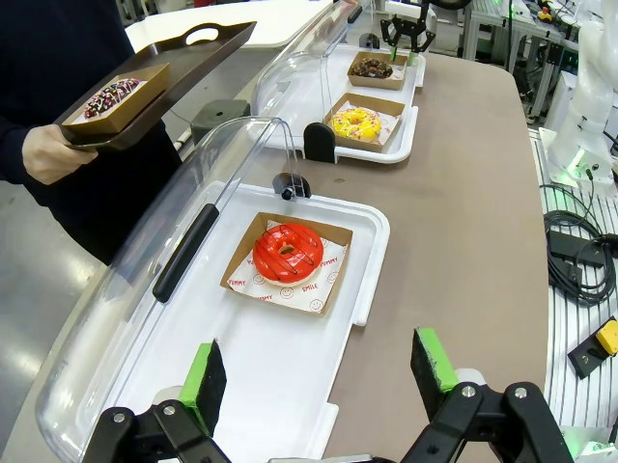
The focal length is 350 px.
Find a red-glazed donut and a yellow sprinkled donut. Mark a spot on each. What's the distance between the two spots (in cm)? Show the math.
Red-glazed donut: pixel (288, 253), depth ~ 45.5 cm
Yellow sprinkled donut: pixel (359, 124), depth ~ 61.2 cm
Difference across the image ~ 25.6 cm
Depth difference = 61.2 - 45.5 = 15.7 cm
Total distance = sqrt(difference across the image**2 + depth difference**2) = sqrt(25.6**2 + 15.7**2) = 30.0 cm
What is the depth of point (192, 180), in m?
0.357
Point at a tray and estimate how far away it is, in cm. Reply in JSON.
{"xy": [282, 351], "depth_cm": 40.4}
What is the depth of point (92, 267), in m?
1.650
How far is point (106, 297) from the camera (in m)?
0.274
